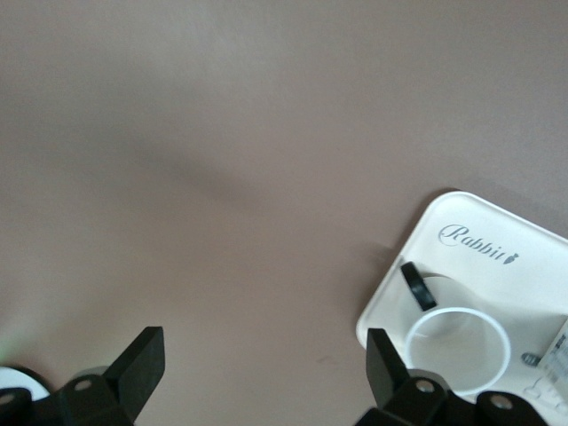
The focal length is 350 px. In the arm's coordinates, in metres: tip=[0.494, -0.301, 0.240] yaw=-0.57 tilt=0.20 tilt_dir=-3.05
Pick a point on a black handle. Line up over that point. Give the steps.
Black handle: at (414, 281)
Where the gripper would land: (311, 225)
Offset right in the picture ≈ 0.107 m
Offset up in the picture ≈ -0.039 m
Picture right, in the arm's axes = (cos(yaw), sin(yaw)) = (cos(-0.57), sin(-0.57)) = (0.842, -0.540)
Picture up, in the arm's axes = (-sin(yaw), cos(yaw)) = (0.540, 0.842)
Move = offset right × picture right + offset up × picture up = 0.107 × (0.842, -0.540) + (-0.039) × (0.540, 0.842) = (0.069, -0.091) m
Target = tip + move = (0.494, -0.301) + (0.069, -0.091) = (0.563, -0.392) m
Distance to move = √(0.069² + (-0.091)²) = 0.114 m
Lined up before moving (within 0.02 m)? 0.114 ≥ 0.02, so no
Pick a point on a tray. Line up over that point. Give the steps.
Tray: at (466, 240)
Where the gripper would land: (311, 225)
Offset right in the picture ≈ 0.171 m
Offset up in the picture ≈ -0.013 m
Picture right, in the arm's axes = (cos(yaw), sin(yaw)) = (cos(-0.57), sin(-0.57)) = (0.842, -0.540)
Picture up, in the arm's axes = (-sin(yaw), cos(yaw)) = (0.540, 0.842)
Move = offset right × picture right + offset up × picture up = 0.171 × (0.842, -0.540) + (-0.013) × (0.540, 0.842) = (0.137, -0.103) m
Target = tip + move = (0.494, -0.301) + (0.137, -0.103) = (0.631, -0.404) m
Distance to move = √(0.137² + (-0.103)²) = 0.171 m
Lined up before moving (within 0.02 m)? 0.171 ≥ 0.02, so no
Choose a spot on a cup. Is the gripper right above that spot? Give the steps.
Cup: at (454, 341)
Where the gripper would land: (311, 225)
Offset right in the picture ≈ 0.165 m
Offset up in the picture ≈ -0.129 m
Picture right, in the arm's axes = (cos(yaw), sin(yaw)) = (cos(-0.57), sin(-0.57)) = (0.842, -0.540)
Picture up, in the arm's axes = (-sin(yaw), cos(yaw)) = (0.540, 0.842)
Move = offset right × picture right + offset up × picture up = 0.165 × (0.842, -0.540) + (-0.129) × (0.540, 0.842) = (0.069, -0.198) m
Target = tip + move = (0.494, -0.301) + (0.069, -0.198) = (0.563, -0.499) m
Distance to move = √(0.069² + (-0.198)²) = 0.210 m
Lined up (within 0.02 m)? 0.210 ≥ 0.02, so no
